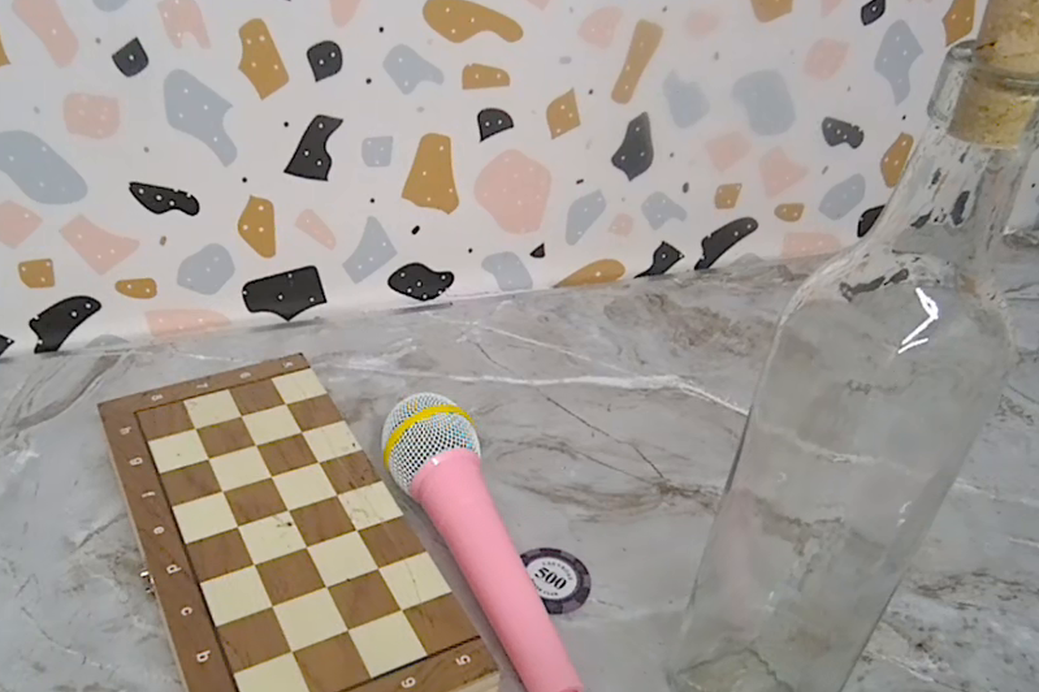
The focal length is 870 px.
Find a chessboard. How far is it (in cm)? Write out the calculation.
Position in the image: (332, 657)
Opposite edges: (164, 616), (414, 533)
Apparent size = sqrt((414 - 164)**2 + (616 - 533)**2) = 263 px
Real size ~ 11.7 cm
Depth = focal length * real size / apparent size = 870 * 11.7 / 263 = 38.7 cm
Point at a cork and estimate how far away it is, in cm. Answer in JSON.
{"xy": [1034, 7], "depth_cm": 20.3}
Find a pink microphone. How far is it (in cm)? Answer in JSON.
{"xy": [428, 440], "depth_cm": 44.3}
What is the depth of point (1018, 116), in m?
0.216
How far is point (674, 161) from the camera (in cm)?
63.4
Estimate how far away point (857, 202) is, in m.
0.700
